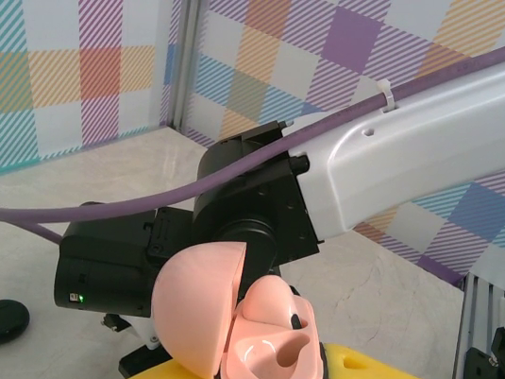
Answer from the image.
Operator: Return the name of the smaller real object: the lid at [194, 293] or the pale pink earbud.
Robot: pale pink earbud
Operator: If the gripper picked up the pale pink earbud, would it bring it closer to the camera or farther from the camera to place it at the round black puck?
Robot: farther
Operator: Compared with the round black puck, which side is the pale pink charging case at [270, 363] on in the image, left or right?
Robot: right
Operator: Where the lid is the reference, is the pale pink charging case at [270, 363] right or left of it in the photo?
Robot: right
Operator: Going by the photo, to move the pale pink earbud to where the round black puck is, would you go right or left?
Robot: left
